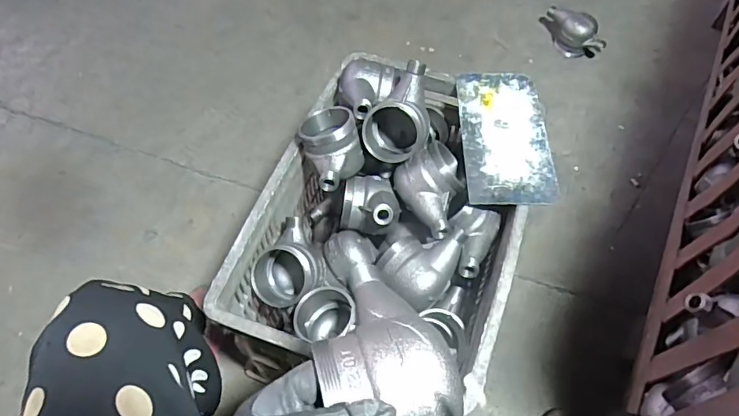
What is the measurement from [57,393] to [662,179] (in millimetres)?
1165

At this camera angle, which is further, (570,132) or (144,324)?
(570,132)

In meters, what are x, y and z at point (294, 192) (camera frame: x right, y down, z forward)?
(-0.120, -0.024, 0.803)

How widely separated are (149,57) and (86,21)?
38.4 centimetres

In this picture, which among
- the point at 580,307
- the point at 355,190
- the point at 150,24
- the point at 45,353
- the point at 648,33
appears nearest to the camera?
the point at 45,353

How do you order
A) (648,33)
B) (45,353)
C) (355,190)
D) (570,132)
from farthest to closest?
1. (648,33)
2. (570,132)
3. (355,190)
4. (45,353)

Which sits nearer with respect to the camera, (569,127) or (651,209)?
(651,209)

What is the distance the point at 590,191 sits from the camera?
109.3cm

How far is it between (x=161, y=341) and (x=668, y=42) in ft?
4.96

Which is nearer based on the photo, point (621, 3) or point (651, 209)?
point (651, 209)

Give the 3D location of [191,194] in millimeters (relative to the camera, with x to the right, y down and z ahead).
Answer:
(-409, -32, 1156)

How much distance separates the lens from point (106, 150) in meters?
1.27

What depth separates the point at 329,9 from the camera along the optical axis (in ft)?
5.00

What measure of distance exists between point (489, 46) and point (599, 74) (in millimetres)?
297

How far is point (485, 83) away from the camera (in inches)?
32.68

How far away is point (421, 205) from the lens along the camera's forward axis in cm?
71.1

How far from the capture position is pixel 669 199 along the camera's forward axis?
107.0 cm

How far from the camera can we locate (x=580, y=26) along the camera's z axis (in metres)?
1.31

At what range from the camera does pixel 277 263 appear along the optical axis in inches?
30.54

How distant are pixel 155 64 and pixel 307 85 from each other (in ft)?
1.55

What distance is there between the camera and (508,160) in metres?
0.74

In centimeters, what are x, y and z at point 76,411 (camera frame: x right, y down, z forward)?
(-21.0, 14.6, 36.1)

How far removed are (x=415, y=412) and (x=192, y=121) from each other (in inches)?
45.87
